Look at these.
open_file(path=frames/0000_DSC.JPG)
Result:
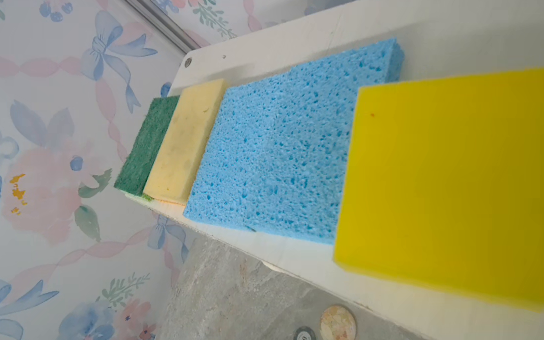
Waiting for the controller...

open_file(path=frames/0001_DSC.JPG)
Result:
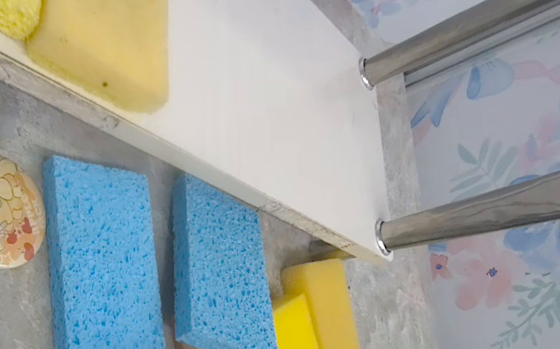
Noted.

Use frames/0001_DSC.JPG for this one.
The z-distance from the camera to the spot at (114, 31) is 22.5 cm.
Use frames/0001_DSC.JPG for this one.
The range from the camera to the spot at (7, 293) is 22.2 cm.
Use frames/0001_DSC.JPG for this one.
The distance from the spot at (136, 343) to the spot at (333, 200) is 20.6 cm.
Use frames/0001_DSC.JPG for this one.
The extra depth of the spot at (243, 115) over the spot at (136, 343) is 7.2 cm.
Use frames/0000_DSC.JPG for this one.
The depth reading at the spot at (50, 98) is 60.3 cm.
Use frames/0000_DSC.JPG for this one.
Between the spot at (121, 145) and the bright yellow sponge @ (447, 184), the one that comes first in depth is the bright yellow sponge @ (447, 184).
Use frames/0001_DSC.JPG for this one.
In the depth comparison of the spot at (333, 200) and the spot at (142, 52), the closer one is the spot at (142, 52).
